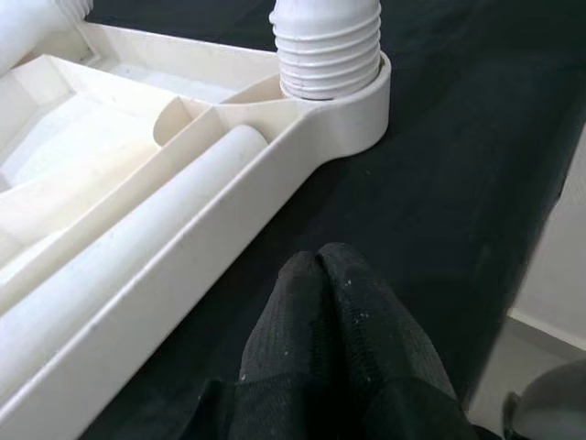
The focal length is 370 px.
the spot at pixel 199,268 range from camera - 0.159 meters
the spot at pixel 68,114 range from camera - 0.319 meters
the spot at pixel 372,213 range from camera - 0.187 meters
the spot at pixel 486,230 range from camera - 0.167 meters
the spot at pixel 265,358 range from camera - 0.062 meters
